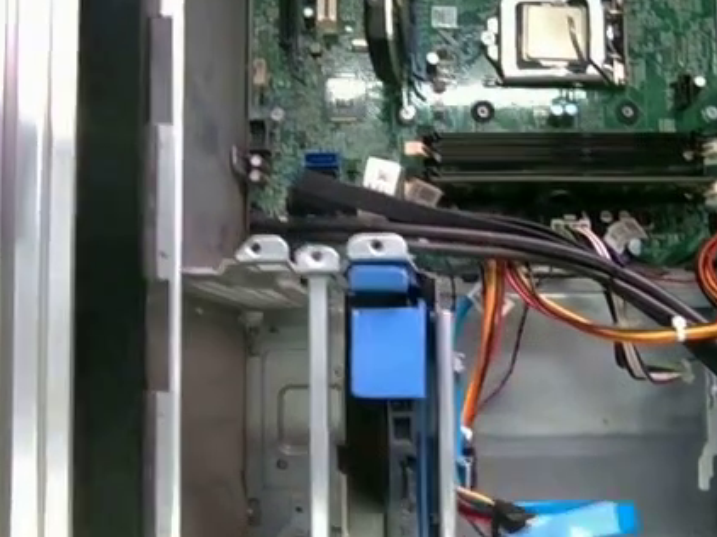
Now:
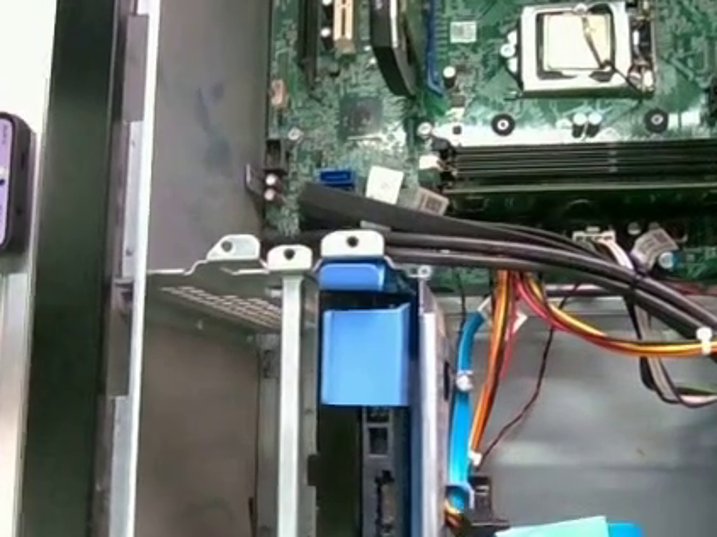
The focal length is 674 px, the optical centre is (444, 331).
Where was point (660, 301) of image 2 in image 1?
[636, 290]
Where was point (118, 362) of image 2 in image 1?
[157, 360]
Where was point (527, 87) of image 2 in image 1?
[507, 75]
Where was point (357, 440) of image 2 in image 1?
[383, 429]
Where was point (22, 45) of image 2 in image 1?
out of view
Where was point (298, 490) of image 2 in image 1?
[328, 476]
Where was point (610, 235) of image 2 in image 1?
[586, 223]
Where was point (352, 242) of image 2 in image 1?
[376, 245]
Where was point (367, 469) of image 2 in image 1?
[393, 455]
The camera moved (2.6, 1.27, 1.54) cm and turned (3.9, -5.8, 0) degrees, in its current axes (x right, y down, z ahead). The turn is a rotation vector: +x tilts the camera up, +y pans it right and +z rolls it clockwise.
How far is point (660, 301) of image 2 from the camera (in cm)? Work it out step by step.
In image 1: (636, 290)
Lens distortion: small
With the camera's turn undone = (636, 290) rotated by (-3.9, 5.8, 0) degrees = (712, 335)
Parallax in x = 712 − 660 = 52 px
Pixels from centre = 712 − 444 = 268 px
Depth = (focal length × move right − pixels from centre × move ahead) ÷ parallax = (674 × 2.6 − 268 × 1.54) ÷ 52 = (1752.4 − 412.72) ÷ 52 = 1339.68 ÷ 52 = 25.8 cm
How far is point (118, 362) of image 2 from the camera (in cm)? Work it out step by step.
In image 1: (157, 360)
Lens distortion: small
With the camera's turn undone = (157, 360) rotated by (-3.9, 5.8, 0) degrees = (233, 404)
Parallax in x = 233 − 118 = 115 px
Pixels from centre = 233 − 444 = -211 px
Depth = (focal length × move right − pixels from centre × move ahead) ÷ parallax = (674 × 2.6 − (-211) × 1.54) ÷ 115 = (1752.4 − (-324.94)) ÷ 115 = 2077.34 ÷ 115 = 18.1 cm
